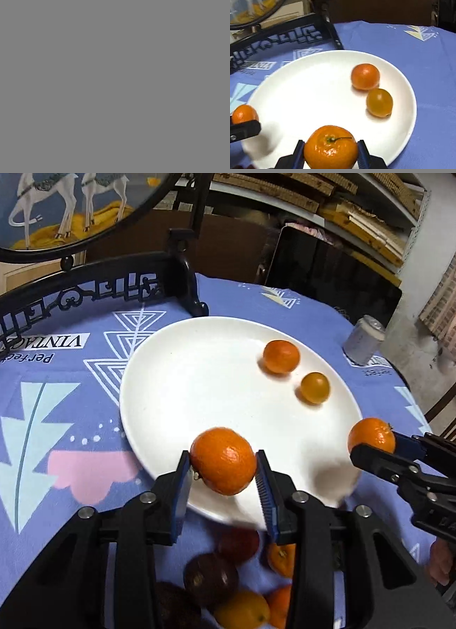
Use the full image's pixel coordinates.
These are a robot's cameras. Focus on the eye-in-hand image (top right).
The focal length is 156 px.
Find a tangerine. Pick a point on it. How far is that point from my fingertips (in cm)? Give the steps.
Where the fingertips would meet: at (331, 146), depth ≈ 12.9 cm
Tangerine: at (365, 76), depth ≈ 22.2 cm
Ahead = object depth - fingertip depth = 22.2 - 12.9 = 9.3 cm
Right of the fingertips ≈ 5.0 cm
Down from the fingertips ≈ -7.6 cm
Distance = √(ahead² + right² + down²) = √(9.3² + 5.0² + (-7.6)²) = 13.0 cm
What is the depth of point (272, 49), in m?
0.401
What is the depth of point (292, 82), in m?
0.292
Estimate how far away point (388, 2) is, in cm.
77.6
